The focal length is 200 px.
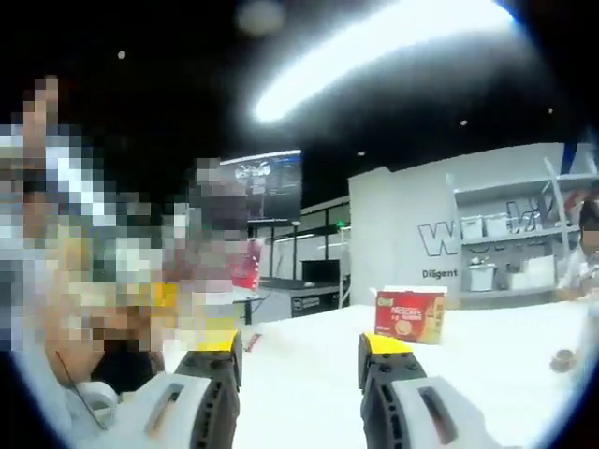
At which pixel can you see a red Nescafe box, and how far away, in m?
(409,314), 0.528 m

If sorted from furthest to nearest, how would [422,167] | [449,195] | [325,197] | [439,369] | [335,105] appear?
[325,197], [422,167], [449,195], [335,105], [439,369]

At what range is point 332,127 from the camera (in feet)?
7.107

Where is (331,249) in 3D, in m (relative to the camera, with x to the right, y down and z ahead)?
(0.653, 0.138, 4.185)

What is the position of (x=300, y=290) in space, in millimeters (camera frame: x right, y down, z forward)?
(-2, 602, 2453)

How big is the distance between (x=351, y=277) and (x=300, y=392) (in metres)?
2.740

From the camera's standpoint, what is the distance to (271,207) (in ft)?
2.689

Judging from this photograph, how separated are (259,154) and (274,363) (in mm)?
851

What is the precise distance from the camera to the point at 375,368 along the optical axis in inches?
2.60

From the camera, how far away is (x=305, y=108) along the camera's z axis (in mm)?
1892

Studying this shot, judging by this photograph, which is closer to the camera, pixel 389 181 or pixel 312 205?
pixel 389 181

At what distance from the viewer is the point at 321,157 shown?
281.1 cm

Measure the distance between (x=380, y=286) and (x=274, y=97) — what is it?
271.3 cm

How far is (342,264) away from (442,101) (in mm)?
2562

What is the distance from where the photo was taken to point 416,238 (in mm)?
2507

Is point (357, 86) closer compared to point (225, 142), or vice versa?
point (357, 86)

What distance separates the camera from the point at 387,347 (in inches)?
3.21

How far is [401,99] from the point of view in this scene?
1.539 metres
